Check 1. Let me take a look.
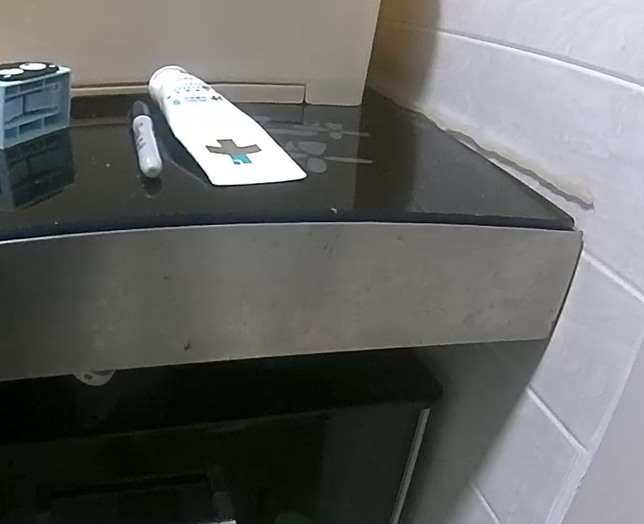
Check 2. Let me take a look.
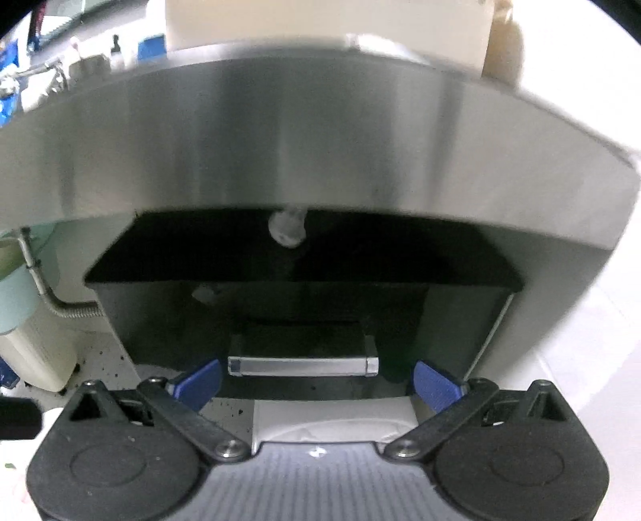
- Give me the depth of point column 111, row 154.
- 0.124 m.
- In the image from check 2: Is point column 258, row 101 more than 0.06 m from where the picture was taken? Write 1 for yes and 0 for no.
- 1
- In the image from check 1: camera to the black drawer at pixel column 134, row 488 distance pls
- 0.400 m.
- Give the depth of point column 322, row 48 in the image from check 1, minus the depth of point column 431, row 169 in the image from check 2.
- 0.319 m.
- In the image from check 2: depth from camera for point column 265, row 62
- 0.105 m.
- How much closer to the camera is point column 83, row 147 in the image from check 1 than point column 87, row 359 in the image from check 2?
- 0.455 m.
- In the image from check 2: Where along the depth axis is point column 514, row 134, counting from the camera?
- 0.127 m.
